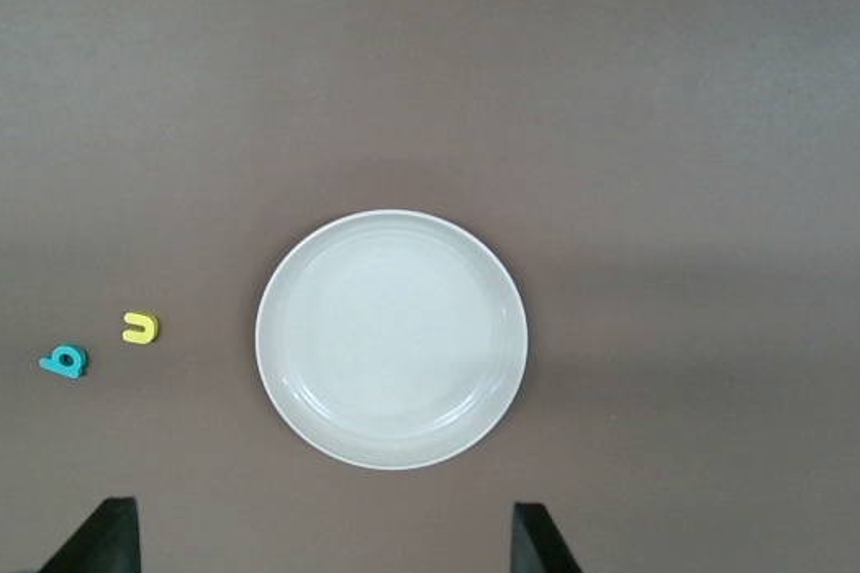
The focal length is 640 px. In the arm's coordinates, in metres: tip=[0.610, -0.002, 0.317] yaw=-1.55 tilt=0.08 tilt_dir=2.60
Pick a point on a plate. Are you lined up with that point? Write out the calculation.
Plate: pixel (392, 331)
Spot straight below the gripper: (372, 286)
Error right in the image ≈ 0.014 m
Error up in the image ≈ -0.034 m
Image right, in the arm's axes = (cos(yaw), sin(yaw)) = (cos(-1.55), sin(-1.55)) = (0.021, -1.000)
Image up, in the arm's axes = (-sin(yaw), cos(yaw)) = (1.000, 0.021)
Move = error right * image right + error up * image up = 0.014 * (0.021, -1.000) + (-0.034) * (1.000, 0.021) = (-0.034, -0.015) m
Goal = tip + move = (0.610, -0.002) + (-0.034, -0.015) = (0.576, -0.017) m
Length of the move = sqrt((-0.034)^2 + (-0.015)^2) = 0.037 m
Lined up (within 0.02 m)? 0.037 >= 0.02, so no
